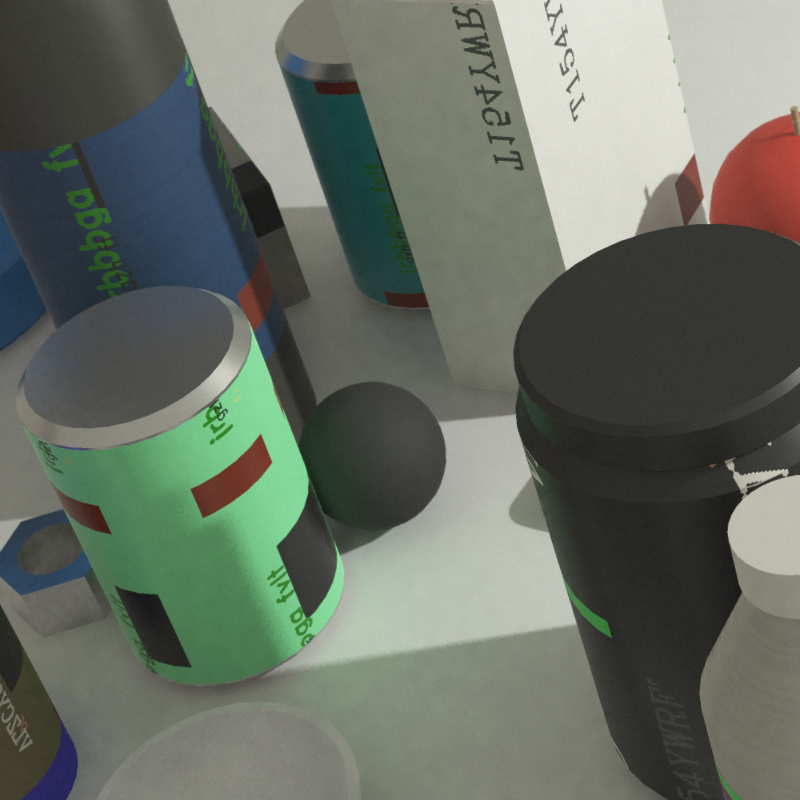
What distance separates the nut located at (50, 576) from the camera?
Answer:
72.5 cm
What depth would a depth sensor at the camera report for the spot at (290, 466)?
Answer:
66.9 cm
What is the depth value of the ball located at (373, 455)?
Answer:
69.8 cm
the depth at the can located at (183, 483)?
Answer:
63.8 cm
